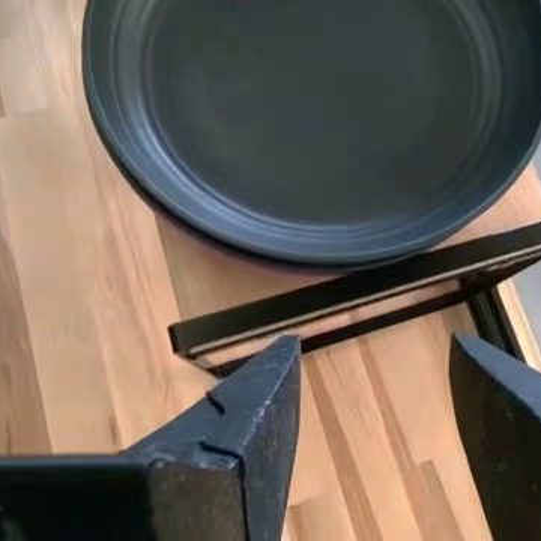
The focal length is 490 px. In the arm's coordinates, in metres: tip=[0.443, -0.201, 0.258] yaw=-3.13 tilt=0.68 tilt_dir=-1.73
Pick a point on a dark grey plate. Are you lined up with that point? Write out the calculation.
Dark grey plate: pixel (320, 125)
Going straight down, the gripper lands at: (296, 404)
Offset right in the picture ≈ -0.005 m (measured in the arm's xy plane; from this camera angle, the point appears right of the landing spot)
Offset up in the picture ≈ 0.110 m
Picture right, in the arm's axes = (cos(yaw), sin(yaw)) = (cos(-3.13), sin(-3.13)) = (-1.000, -0.012)
Picture up, in the arm's axes = (-sin(yaw), cos(yaw)) = (0.012, -1.000)
Move = offset right × picture right + offset up × picture up = -0.005 × (-1.000, -0.012) + 0.110 × (0.012, -1.000) = (0.006, -0.110) m
Goal = tip + move = (0.443, -0.201) + (0.006, -0.110) = (0.449, -0.311) m
Distance to move = √(0.006² + (-0.110)²) = 0.110 m
Lined up (within 0.02 m)? 0.110 ≥ 0.02, so no
